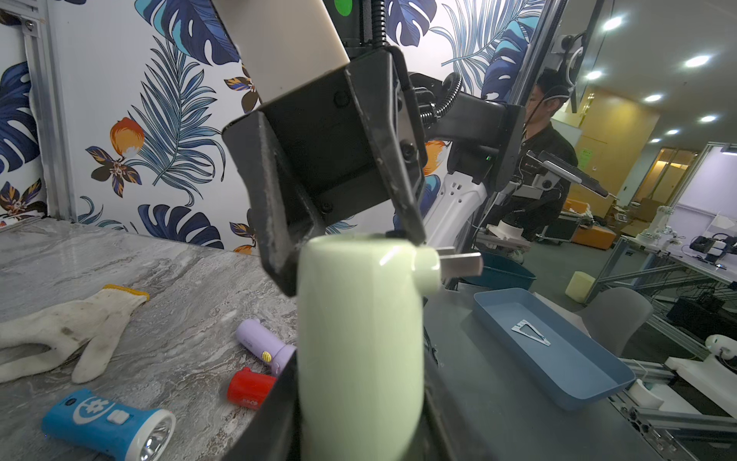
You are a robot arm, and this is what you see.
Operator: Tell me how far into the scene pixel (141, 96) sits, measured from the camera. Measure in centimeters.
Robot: 58.4 centimeters
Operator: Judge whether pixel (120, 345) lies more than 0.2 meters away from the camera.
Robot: Yes
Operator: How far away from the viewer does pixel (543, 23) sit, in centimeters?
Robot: 55.6 centimeters
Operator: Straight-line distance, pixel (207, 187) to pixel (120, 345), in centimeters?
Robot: 38.6 centimeters
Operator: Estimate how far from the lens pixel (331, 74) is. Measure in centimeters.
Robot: 12.0 centimeters
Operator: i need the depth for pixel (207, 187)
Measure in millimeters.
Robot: 660 millimeters
